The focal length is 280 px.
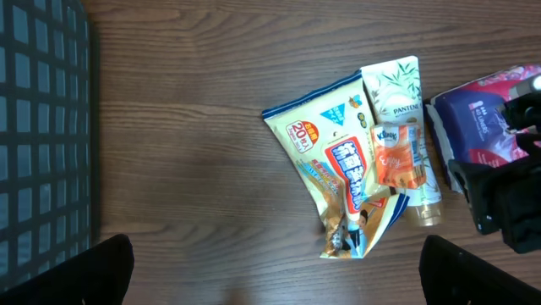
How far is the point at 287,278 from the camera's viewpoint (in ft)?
1.239

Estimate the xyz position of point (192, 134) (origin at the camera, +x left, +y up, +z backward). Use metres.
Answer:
(0.105, 0.025, -0.364)

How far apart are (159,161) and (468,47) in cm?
44.5

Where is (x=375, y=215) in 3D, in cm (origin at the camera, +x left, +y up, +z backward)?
(-12.5, -7.5, -32.9)

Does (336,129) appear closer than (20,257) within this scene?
No

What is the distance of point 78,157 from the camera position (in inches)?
11.74

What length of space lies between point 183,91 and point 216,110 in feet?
0.168

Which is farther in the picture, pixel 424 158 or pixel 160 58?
pixel 160 58

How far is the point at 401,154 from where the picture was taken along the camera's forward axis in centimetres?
30.9

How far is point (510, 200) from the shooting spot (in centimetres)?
20.3

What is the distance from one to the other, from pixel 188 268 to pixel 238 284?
0.234 ft

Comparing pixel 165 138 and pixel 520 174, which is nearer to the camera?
pixel 520 174

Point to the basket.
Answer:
(42, 127)

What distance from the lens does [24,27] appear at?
221mm

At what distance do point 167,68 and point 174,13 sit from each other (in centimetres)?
7.1

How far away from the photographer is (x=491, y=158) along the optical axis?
1.046 feet

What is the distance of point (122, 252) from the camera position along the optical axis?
9.1 centimetres

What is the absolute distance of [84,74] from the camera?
0.309 m
